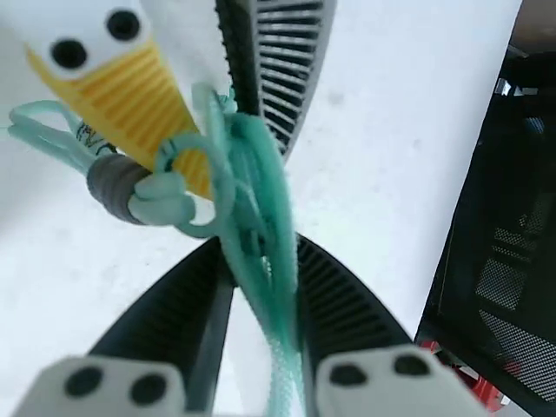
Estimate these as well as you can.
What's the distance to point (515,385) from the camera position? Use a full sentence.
The range from the camera to point (515,385) is 53 centimeters.
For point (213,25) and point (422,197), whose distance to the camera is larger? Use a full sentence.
As for point (213,25) and point (422,197), the farther away is point (422,197).
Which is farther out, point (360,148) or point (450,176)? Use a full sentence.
Depth comparison of point (360,148) and point (450,176): the farther is point (450,176).
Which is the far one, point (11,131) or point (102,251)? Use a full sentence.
Of point (11,131) and point (102,251), the more distant from the viewpoint is point (102,251).
